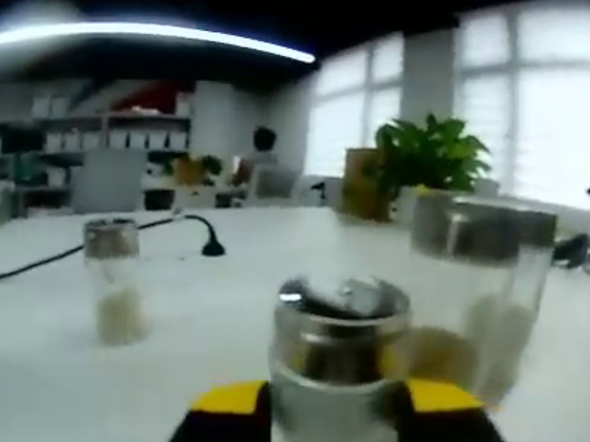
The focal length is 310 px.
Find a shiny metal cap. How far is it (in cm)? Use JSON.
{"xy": [338, 327], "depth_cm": 7.9}
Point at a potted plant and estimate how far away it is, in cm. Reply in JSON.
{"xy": [434, 155], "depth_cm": 83.6}
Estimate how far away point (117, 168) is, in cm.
136.2
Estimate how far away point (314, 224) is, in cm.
84.5
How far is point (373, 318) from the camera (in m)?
0.082
